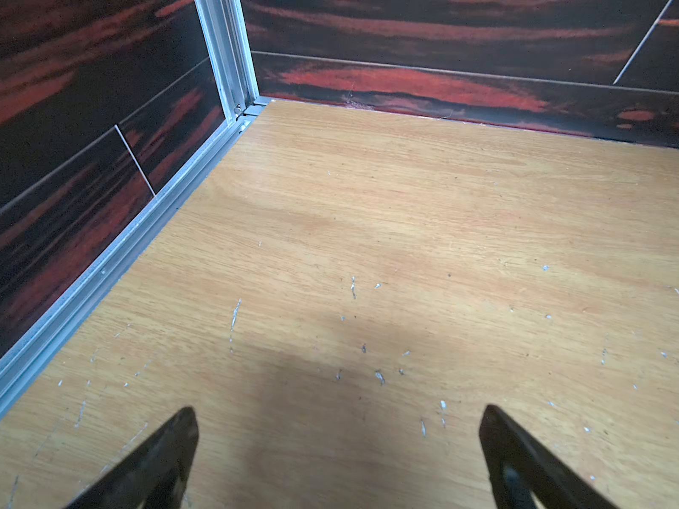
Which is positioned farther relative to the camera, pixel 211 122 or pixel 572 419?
pixel 211 122

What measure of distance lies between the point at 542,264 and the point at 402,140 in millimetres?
194

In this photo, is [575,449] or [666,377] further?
[666,377]

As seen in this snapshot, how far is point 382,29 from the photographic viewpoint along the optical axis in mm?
329

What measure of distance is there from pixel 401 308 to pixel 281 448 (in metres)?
0.11

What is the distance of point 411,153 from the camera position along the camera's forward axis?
32.4 centimetres

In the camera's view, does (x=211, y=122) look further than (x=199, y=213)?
Yes

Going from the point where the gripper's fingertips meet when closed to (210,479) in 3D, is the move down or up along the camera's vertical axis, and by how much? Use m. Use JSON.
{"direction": "down", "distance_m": 0.056}

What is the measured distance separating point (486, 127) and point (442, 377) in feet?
0.99

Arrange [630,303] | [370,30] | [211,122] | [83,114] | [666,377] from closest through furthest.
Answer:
[666,377] → [630,303] → [83,114] → [370,30] → [211,122]

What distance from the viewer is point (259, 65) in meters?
0.39

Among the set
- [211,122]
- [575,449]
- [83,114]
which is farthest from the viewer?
[211,122]

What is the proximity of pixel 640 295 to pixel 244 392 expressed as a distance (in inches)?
11.18

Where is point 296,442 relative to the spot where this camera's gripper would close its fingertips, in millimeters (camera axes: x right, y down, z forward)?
(-21, 44, 58)

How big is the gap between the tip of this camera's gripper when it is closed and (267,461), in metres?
0.08

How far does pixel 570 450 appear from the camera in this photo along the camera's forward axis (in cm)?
15.2

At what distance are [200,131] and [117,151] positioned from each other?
0.367ft

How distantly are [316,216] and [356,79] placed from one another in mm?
220

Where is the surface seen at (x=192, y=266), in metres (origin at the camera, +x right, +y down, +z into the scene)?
(-0.120, 0.009, 0.228)

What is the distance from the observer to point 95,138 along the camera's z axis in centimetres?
26.3

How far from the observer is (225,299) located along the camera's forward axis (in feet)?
0.68

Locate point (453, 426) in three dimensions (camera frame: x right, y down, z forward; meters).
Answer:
(0.063, 0.089, 0.159)

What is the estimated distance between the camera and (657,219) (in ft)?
0.86

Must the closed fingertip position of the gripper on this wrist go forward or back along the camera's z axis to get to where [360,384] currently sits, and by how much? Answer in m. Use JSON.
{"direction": "forward", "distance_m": 0.077}

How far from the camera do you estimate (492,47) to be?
0.33 metres

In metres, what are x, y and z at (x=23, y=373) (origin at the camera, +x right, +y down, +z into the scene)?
(-0.210, 0.074, 0.183)

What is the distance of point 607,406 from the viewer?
166mm
